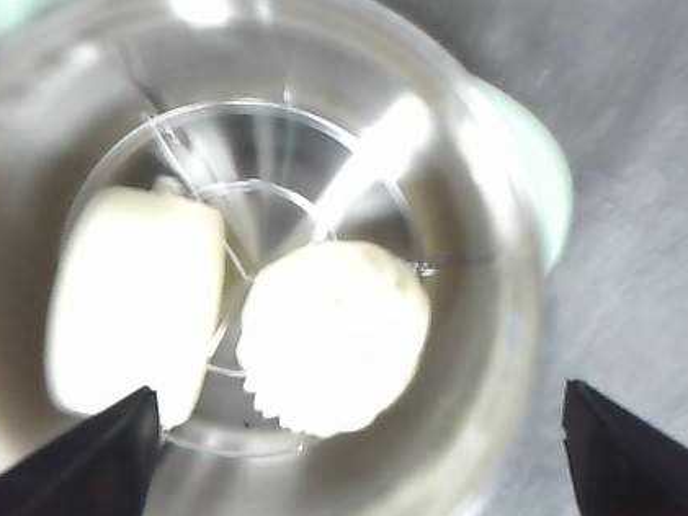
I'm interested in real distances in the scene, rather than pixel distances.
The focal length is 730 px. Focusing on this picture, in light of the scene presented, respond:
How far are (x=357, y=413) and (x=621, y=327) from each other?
0.547 ft

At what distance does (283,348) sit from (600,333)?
17.4 cm

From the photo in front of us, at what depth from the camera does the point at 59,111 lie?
0.602ft

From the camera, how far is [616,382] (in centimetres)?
32.2

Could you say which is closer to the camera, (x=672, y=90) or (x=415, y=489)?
(x=415, y=489)

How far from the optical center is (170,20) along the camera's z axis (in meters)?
0.175

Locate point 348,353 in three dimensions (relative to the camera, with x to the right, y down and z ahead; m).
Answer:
(0.001, 0.026, 0.199)

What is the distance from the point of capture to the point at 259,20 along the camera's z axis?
17.3 centimetres

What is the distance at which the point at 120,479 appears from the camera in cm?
10.7

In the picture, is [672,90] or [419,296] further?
[672,90]

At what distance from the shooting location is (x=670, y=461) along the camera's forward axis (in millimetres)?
92

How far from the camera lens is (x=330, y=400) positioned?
20.1 cm

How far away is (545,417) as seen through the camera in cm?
32.3

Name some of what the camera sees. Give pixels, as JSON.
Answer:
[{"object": "small steamer", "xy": [487, 315]}]

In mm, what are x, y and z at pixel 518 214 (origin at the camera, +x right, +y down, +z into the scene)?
(40, -10, 169)

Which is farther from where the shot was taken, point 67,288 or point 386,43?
point 67,288

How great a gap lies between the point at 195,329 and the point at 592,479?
0.392ft

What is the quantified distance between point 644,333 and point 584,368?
3.0 cm
